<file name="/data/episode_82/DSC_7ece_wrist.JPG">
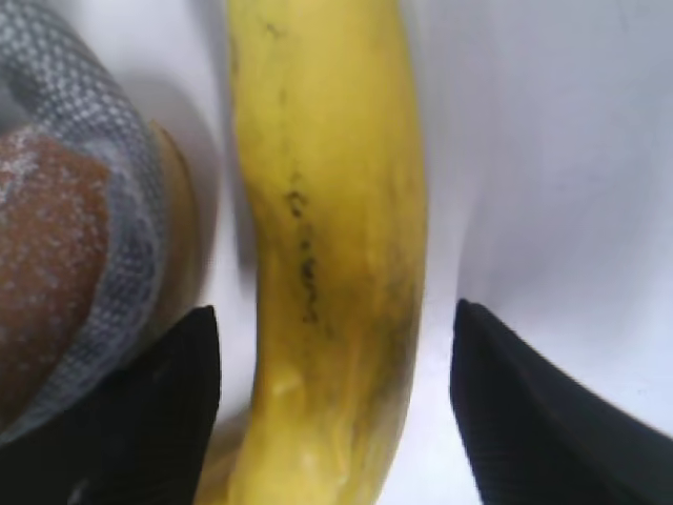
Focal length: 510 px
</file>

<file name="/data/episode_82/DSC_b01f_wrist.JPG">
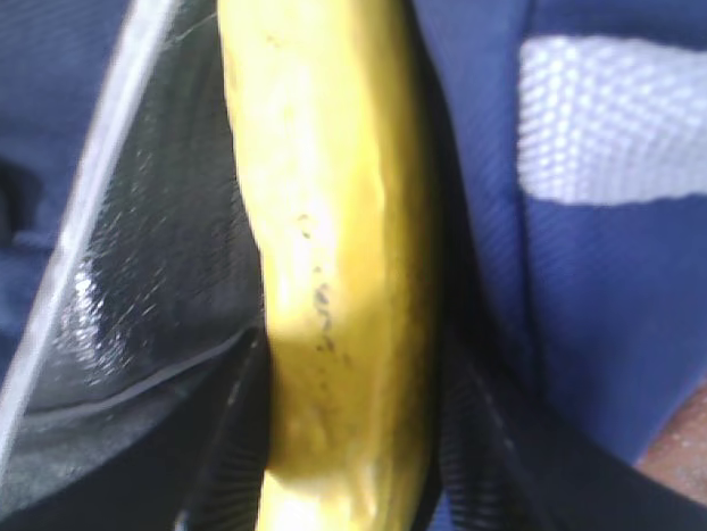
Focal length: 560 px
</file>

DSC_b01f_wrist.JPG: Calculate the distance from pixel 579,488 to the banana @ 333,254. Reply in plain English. The vector from pixel 579,488 to the banana @ 333,254 has a length of 0.05 metres.
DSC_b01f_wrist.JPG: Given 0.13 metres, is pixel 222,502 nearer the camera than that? Yes.
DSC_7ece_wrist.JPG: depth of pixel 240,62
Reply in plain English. Looking through the camera, pixel 240,62 is about 0.10 metres away.
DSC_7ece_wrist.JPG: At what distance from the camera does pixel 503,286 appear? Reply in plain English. Measured from the camera, pixel 503,286 is 0.14 metres away.
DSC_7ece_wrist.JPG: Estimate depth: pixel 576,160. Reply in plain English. From the lens, pixel 576,160 is about 0.12 metres away.
